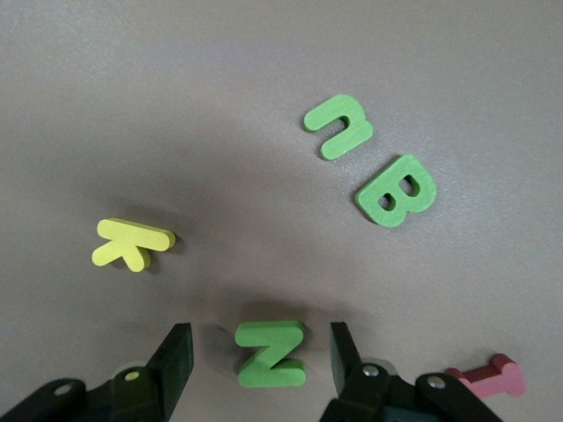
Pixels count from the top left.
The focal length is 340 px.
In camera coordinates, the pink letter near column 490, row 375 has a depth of 155 millimetres.
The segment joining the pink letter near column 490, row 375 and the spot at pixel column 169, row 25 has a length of 214 millimetres.
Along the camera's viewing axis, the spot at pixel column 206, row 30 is 147 millimetres out.
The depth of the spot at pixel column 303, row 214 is 155 millimetres.
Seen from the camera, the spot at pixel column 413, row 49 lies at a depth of 146 millimetres.
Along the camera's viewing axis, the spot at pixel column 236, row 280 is 160 millimetres out.
